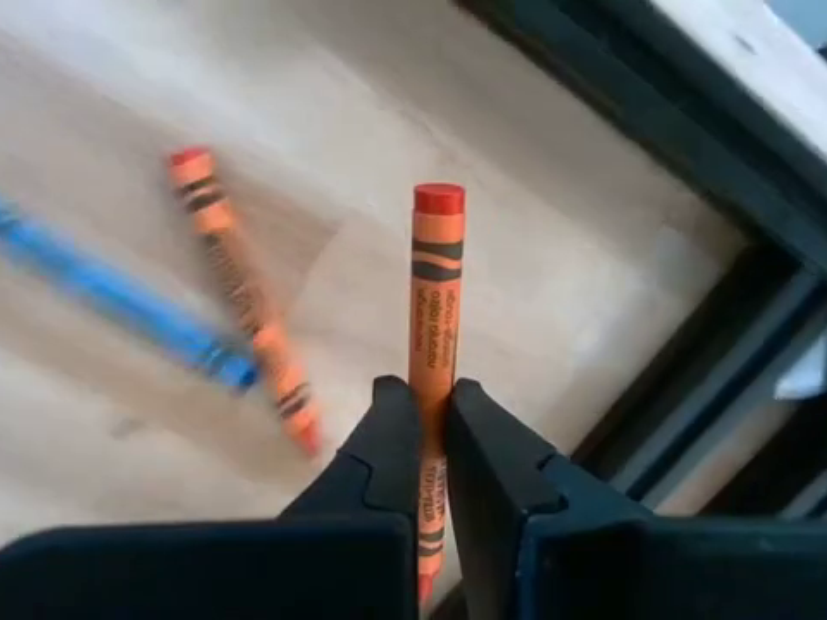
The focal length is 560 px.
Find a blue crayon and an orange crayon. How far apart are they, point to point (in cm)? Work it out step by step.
Blue crayon: pixel (88, 278), depth ≈ 14.2 cm
Orange crayon: pixel (202, 197), depth ≈ 13.6 cm
Difference across the image ≈ 3.7 cm
Depth difference = 14.2 - 13.6 = 0.6 cm
Distance = √(difference across the image² + depth difference²) = √(3.7² + 0.6²) = 3.7 cm
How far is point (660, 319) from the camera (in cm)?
16.4
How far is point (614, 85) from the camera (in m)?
0.125
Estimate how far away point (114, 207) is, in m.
0.142
